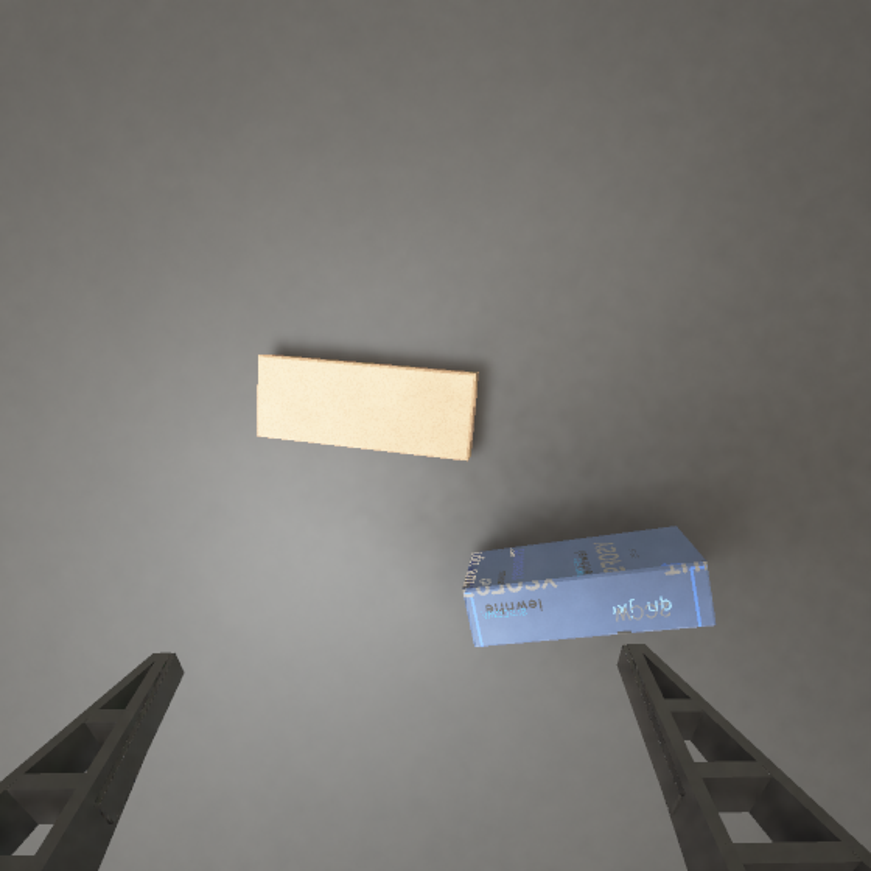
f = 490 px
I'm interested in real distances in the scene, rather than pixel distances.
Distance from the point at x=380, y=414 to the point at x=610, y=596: 97 millimeters
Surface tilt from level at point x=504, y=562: 90°
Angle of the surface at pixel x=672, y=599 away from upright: 90°
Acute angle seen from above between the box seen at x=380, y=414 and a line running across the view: 5°
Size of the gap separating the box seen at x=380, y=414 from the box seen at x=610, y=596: 38 millimeters
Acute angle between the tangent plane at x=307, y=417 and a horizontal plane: 0°
